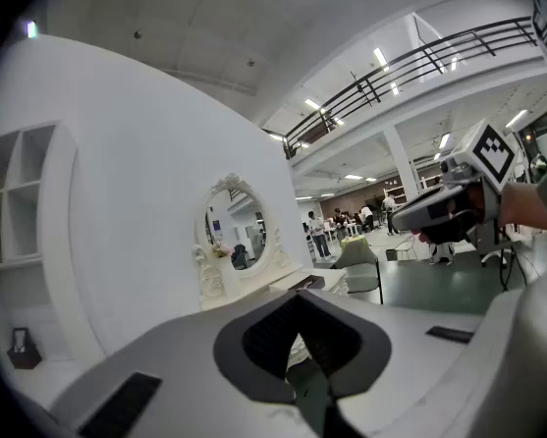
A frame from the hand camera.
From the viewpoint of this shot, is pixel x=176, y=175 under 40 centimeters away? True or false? False
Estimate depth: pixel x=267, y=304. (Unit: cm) About 8.6 centimeters
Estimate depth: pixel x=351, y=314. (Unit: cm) About 6.4 centimeters
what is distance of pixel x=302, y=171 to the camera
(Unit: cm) About 349.3 centimeters
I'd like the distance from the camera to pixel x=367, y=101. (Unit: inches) About 82.5 inches
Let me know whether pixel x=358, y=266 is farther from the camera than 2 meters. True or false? False
